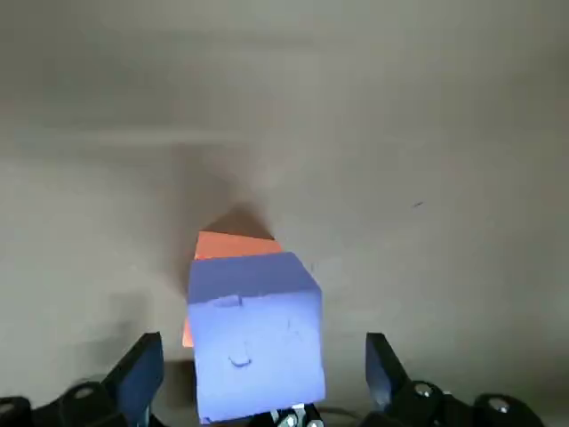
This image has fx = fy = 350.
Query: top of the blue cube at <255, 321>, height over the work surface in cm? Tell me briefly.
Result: Its top is 12.6 cm up.
